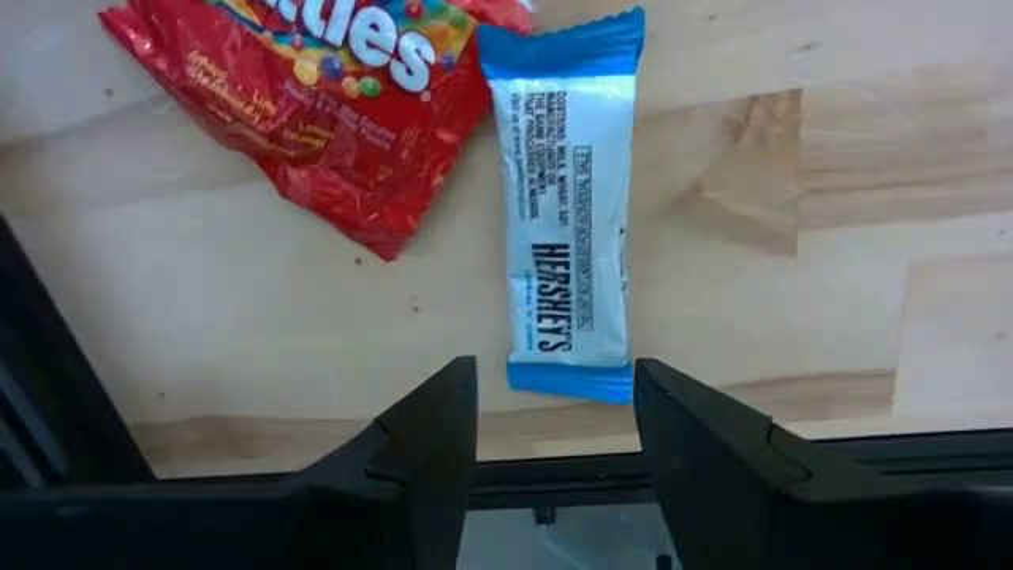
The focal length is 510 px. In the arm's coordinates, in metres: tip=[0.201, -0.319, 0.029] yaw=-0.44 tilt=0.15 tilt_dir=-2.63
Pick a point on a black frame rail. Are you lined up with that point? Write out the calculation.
Black frame rail: pixel (507, 485)
Going straight down, the gripper lands at: (559, 326)
Error right in the picture ≈ -0.015 m
Error up in the picture ≈ -0.066 m
Picture right, in the arm's axes = (cos(yaw), sin(yaw)) = (cos(-0.44), sin(-0.44)) = (0.905, -0.426)
Picture up, in the arm's axes = (-sin(yaw), cos(yaw)) = (0.426, 0.905)
Move = error right × picture right + error up × picture up = -0.015 × (0.905, -0.426) + (-0.066) × (0.426, 0.905) = (-0.042, -0.053) m
Goal = tip + move = (0.201, -0.319) + (-0.042, -0.053) = (0.159, -0.372) m
Distance to move = √((-0.042)² + (-0.053)²) = 0.068 m
Lined up (within 0.02 m)? 0.068 ≥ 0.02, so no
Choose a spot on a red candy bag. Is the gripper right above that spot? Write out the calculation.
Red candy bag: pixel (317, 95)
Going straight down, the gripper lands at: (559, 326)
Error right in the picture ≈ -0.054 m
Error up in the picture ≈ 0.054 m
Picture right, in the arm's axes = (cos(yaw), sin(yaw)) = (cos(-0.44), sin(-0.44)) = (0.905, -0.426)
Picture up, in the arm's axes = (-sin(yaw), cos(yaw)) = (0.426, 0.905)
Move = error right × picture right + error up × picture up = -0.054 × (0.905, -0.426) + 0.054 × (0.426, 0.905) = (-0.026, 0.072) m
Goal = tip + move = (0.201, -0.319) + (-0.026, 0.072) = (0.175, -0.247) m
Distance to move = √((-0.026)² + 0.072²) = 0.077 m
Lined up (within 0.02 m)? 0.077 ≥ 0.02, so no
